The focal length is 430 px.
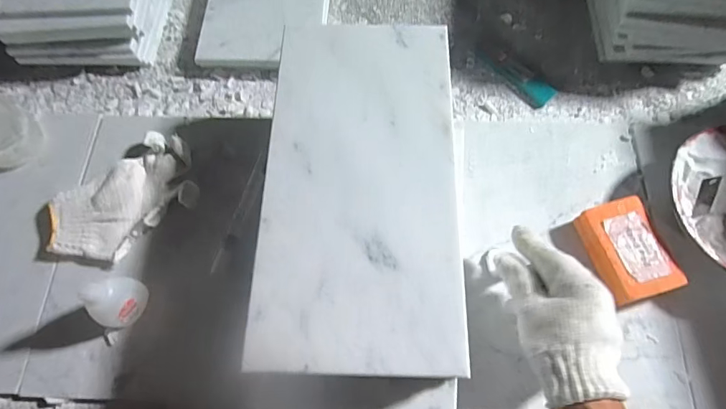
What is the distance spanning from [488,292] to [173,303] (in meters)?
0.308

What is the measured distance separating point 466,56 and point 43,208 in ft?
1.705

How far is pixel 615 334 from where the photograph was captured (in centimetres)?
32.9

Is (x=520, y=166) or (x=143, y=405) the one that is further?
(x=520, y=166)

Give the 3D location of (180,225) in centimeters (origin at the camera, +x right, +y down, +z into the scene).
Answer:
(-19.0, 2.2, 44.9)

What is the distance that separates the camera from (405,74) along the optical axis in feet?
1.239

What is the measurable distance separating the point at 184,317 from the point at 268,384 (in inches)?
4.93

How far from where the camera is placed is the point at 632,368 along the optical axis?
395 mm

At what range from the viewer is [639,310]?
0.413 m

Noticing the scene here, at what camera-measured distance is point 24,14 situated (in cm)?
49.0

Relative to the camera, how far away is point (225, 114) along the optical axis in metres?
0.522

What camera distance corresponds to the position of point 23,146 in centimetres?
48.6

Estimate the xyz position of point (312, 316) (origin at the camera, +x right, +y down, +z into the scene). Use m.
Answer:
(-0.035, 0.078, 0.301)

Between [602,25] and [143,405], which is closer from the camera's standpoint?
[143,405]

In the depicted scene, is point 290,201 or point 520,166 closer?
point 290,201

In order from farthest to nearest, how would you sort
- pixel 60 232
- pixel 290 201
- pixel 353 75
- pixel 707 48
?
pixel 707 48 → pixel 60 232 → pixel 353 75 → pixel 290 201

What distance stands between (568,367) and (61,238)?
476 millimetres

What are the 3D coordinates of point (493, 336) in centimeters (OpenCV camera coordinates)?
(12.5, 12.6, 41.3)

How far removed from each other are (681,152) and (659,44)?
16.0 centimetres

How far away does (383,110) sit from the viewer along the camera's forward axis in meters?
0.362

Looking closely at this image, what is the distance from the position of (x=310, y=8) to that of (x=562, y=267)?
0.427 m

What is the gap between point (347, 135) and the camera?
352mm

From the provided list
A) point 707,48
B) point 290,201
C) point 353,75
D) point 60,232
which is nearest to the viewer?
point 290,201
